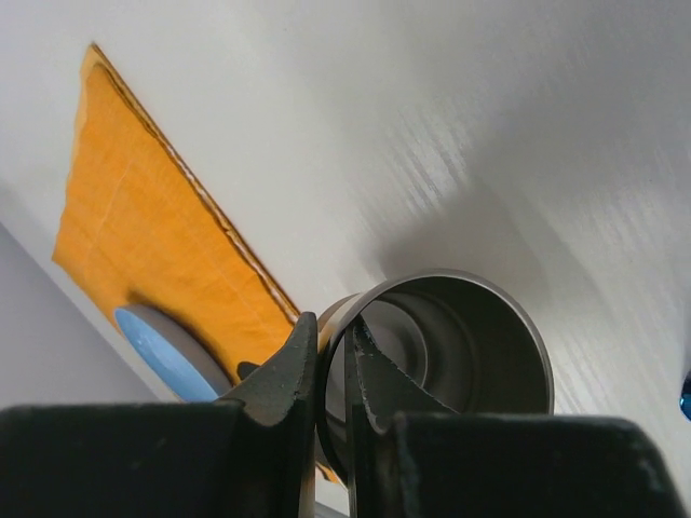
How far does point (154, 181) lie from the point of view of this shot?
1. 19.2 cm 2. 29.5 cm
2
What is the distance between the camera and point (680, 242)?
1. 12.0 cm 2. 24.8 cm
1
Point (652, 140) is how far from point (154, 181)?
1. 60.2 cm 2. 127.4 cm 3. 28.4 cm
3
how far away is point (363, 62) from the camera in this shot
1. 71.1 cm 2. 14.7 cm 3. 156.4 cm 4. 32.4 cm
2
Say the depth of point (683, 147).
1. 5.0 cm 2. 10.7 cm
2
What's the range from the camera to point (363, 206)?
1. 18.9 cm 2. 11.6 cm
1
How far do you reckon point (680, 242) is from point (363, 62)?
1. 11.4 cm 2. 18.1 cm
1
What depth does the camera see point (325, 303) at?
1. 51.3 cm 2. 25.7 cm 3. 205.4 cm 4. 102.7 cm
2
